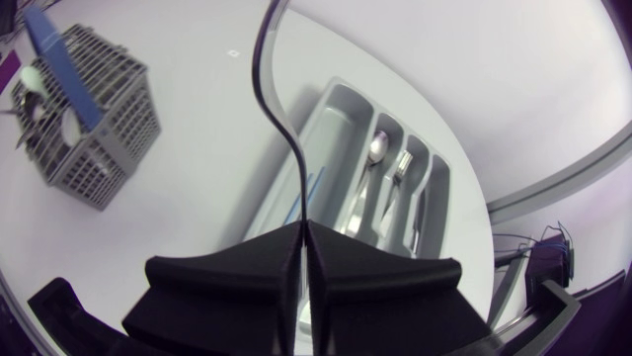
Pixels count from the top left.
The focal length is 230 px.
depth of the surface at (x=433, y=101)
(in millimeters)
576 mm
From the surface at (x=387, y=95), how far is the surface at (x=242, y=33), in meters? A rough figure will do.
0.34 m
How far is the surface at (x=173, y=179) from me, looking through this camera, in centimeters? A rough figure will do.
24 cm
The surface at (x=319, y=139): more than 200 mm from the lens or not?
Yes
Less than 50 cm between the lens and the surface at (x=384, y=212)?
Yes
